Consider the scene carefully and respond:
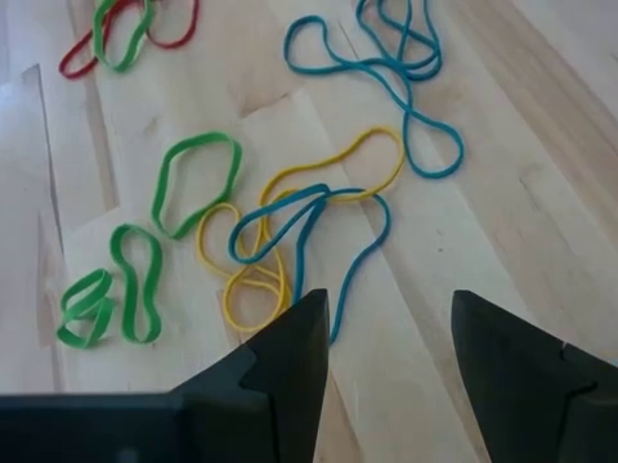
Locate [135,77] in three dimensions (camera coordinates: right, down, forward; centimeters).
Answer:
(-11.6, -10.4, 29.6)

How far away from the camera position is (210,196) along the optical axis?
242mm

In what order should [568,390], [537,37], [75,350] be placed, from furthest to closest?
1. [75,350]
2. [537,37]
3. [568,390]

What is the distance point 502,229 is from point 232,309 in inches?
5.36

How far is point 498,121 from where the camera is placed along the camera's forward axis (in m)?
0.196

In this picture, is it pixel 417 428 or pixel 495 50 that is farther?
pixel 495 50

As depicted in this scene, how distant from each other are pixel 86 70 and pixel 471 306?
326 millimetres

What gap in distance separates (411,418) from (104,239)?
19.9cm

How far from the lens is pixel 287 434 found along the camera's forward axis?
0.217 ft

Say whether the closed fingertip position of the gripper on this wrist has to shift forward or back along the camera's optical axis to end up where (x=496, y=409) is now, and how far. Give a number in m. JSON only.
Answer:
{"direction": "back", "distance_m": 0.031}

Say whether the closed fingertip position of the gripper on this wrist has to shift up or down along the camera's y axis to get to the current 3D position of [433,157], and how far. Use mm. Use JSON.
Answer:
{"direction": "up", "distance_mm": 57}

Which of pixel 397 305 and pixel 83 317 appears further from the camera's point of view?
pixel 83 317

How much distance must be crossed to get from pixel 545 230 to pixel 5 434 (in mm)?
188

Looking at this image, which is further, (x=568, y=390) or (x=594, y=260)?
(x=594, y=260)

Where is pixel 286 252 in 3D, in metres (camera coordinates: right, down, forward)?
(-0.011, 0.011, 0.213)

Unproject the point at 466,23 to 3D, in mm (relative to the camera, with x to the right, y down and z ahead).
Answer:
(86, -114, 220)

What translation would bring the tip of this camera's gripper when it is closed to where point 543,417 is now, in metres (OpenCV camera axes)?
(0.014, 0.009, -0.047)

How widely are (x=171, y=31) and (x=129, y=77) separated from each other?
0.142 feet

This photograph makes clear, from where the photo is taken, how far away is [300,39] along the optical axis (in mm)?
257

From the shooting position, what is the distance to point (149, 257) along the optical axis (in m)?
0.242

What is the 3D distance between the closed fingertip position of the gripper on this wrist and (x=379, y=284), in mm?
86

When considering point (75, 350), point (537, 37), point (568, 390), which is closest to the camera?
point (568, 390)

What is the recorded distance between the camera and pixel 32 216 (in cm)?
28.6

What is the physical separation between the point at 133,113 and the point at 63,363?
15.7 centimetres

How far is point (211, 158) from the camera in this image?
0.251 m

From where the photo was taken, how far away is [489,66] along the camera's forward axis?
207 millimetres

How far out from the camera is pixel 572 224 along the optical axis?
6.70 inches
